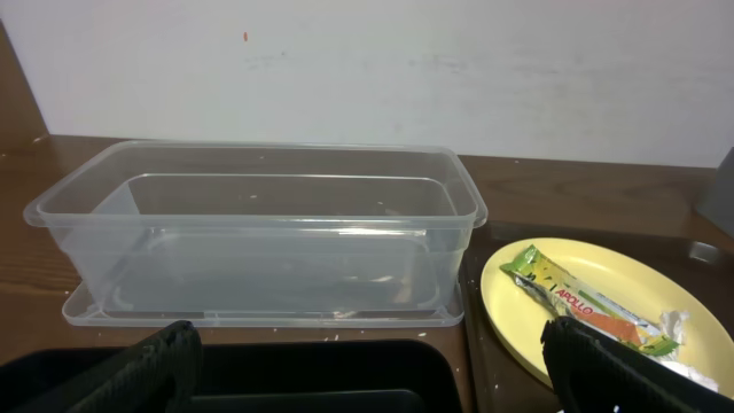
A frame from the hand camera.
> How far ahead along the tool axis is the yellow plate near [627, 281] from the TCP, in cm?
20.9 cm along the approach axis.
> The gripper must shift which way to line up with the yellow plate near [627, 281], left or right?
Hmm, right.
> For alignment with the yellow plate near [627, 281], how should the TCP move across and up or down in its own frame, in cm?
Move the gripper 24.1 cm to the right and 14.2 cm down.
